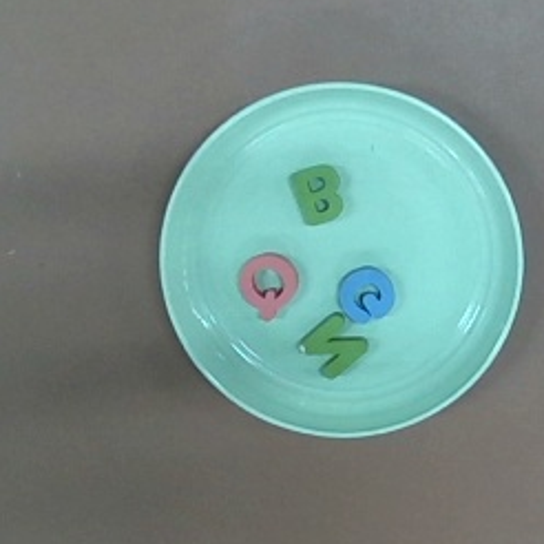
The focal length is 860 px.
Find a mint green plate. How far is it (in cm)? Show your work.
Location: (419, 208)
Opposite edges: (160, 260), (522, 260)
Size in the image = 522 - 160 = 362 px
True size ≈ 19.8 cm
Distance from the camera = focal length · true size / size in the image = 860 · 19.8 / 362 = 47.0 cm
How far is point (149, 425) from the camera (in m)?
0.522
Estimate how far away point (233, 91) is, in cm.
46.7
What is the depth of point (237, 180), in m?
0.474
